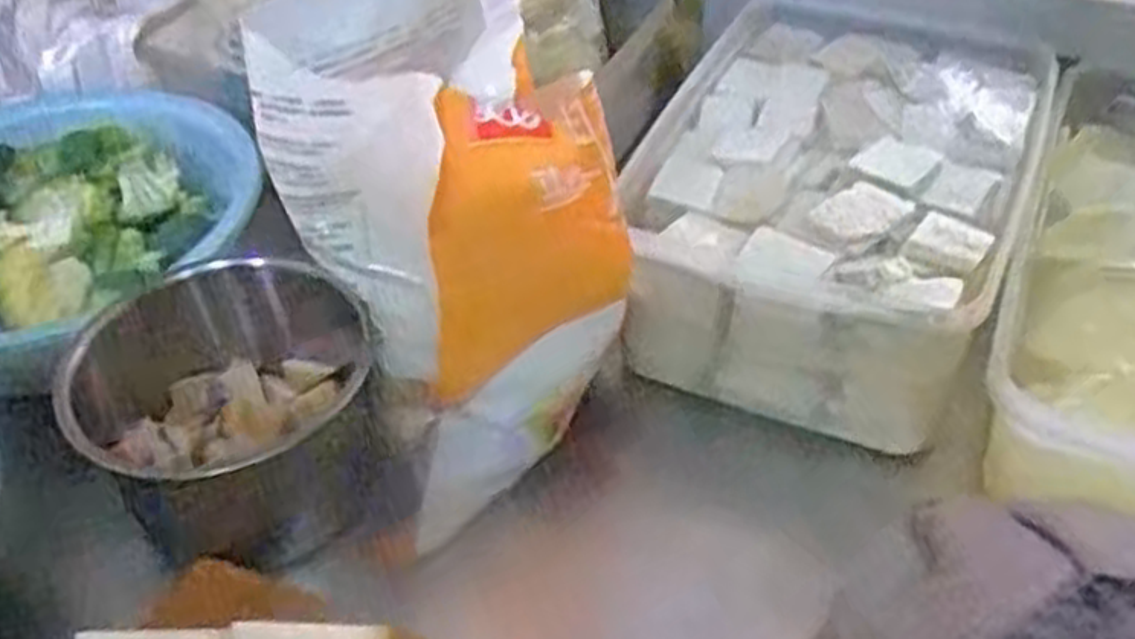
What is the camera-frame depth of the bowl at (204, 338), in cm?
53.0
